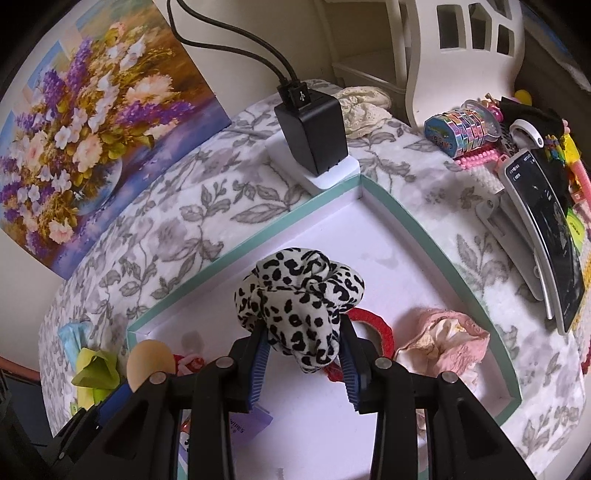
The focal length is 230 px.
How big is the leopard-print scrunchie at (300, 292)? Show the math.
Actual size ≈ 5.1 cm
Edges: (270, 344), (331, 262)
Apparent size = sqrt((331 - 270)^2 + (344 - 262)^2) = 102 px
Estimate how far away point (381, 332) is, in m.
0.139
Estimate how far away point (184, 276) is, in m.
0.228
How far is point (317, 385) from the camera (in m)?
0.150
